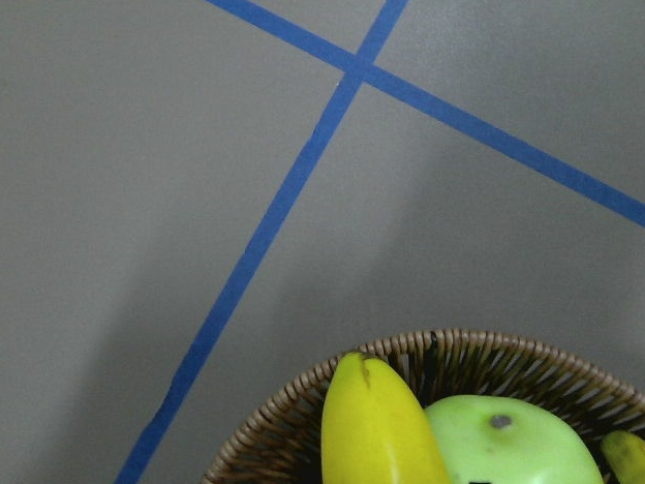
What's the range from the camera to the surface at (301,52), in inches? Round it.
Around 9 in
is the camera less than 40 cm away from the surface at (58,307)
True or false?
True
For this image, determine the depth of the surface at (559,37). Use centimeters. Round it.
Around 24 cm
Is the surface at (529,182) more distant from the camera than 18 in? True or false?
False
